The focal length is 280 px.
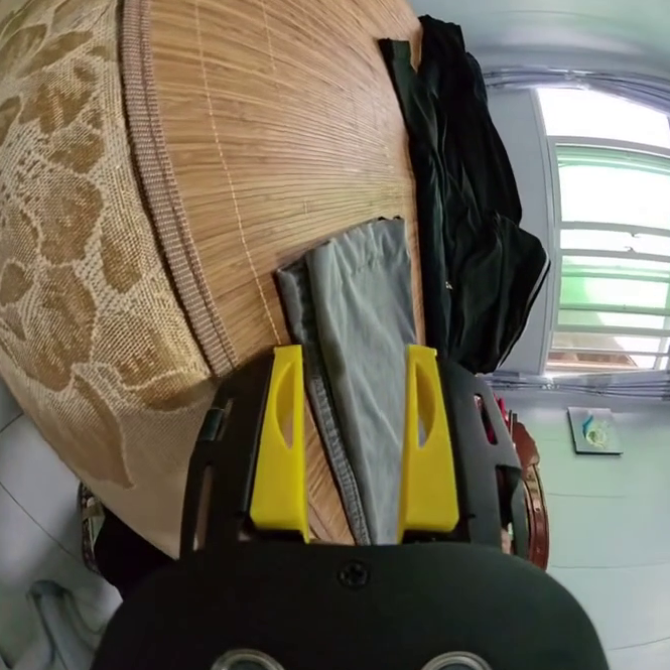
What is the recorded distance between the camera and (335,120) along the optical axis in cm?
35.0

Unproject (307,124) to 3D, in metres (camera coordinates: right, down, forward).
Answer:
(-0.036, -0.256, 0.294)

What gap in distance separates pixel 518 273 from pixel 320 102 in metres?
1.123

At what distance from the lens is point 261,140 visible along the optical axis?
9.13 inches

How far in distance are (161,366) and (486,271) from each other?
1082 millimetres

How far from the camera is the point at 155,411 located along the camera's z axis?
0.181m

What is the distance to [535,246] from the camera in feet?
3.438

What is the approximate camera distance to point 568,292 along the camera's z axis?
2807 mm

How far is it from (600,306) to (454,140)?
11.179ft

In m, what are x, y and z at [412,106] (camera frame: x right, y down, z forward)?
(0.222, -0.700, 0.688)

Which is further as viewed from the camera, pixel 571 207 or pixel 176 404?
pixel 571 207

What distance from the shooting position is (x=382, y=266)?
0.488 meters

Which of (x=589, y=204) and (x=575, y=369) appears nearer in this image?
(x=589, y=204)

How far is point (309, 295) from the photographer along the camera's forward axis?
0.988 ft

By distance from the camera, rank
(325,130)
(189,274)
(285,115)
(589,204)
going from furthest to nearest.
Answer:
(589,204) → (325,130) → (285,115) → (189,274)

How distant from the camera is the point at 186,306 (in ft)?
0.599

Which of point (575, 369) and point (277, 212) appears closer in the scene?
point (277, 212)

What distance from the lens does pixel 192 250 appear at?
0.597 ft

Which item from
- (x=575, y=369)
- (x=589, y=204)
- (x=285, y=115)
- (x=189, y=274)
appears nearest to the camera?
(x=189, y=274)

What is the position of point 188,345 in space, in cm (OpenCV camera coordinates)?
(-10.4, 0.6, 18.9)

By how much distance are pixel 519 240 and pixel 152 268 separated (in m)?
1.342

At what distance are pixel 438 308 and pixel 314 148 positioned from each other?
58.9 cm

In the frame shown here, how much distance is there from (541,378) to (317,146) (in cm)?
400.1
